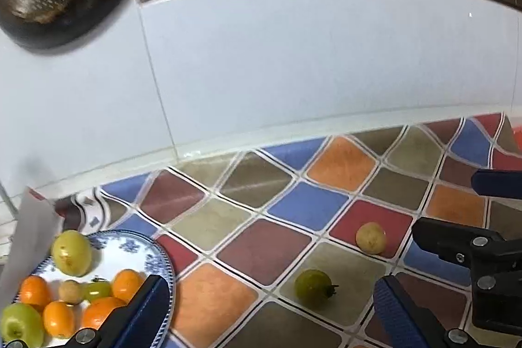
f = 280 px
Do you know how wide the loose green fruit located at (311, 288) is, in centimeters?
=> 2.9 centimeters
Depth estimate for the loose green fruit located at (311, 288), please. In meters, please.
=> 0.195 meters
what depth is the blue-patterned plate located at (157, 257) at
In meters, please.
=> 0.253 meters
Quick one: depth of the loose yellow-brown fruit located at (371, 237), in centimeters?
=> 22.7 centimeters
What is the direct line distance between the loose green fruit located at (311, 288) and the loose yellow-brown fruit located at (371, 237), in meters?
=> 0.071 meters
